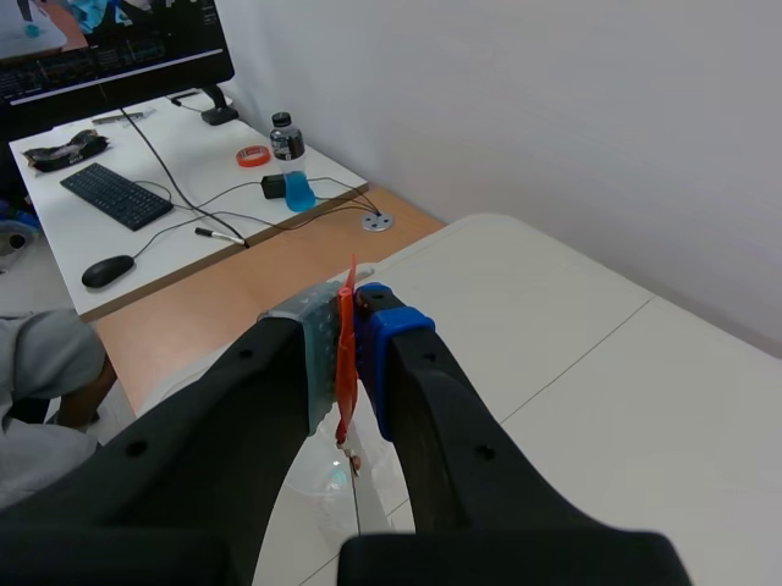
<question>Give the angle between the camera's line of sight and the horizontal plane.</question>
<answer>43 degrees</answer>
